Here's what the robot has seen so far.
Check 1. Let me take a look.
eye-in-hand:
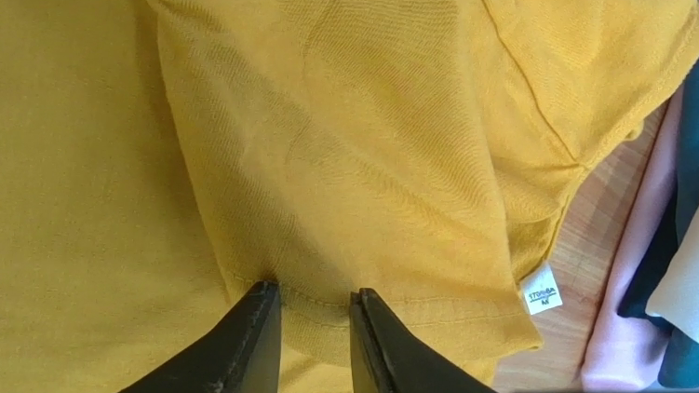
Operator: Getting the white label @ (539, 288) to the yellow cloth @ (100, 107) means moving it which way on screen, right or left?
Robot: left
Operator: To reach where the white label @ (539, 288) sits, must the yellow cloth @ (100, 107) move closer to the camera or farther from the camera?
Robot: farther
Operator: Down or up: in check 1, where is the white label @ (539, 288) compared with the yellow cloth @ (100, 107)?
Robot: down
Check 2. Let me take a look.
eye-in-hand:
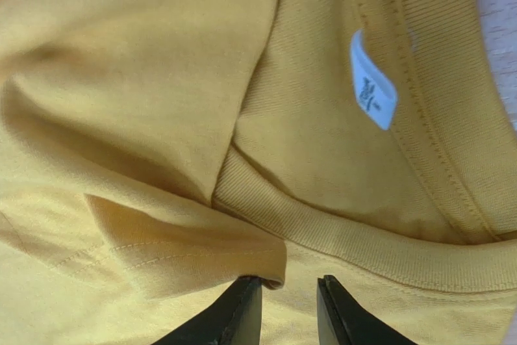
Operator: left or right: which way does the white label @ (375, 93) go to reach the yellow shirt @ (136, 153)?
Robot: left
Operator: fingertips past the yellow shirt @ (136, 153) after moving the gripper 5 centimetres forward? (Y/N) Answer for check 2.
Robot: Y
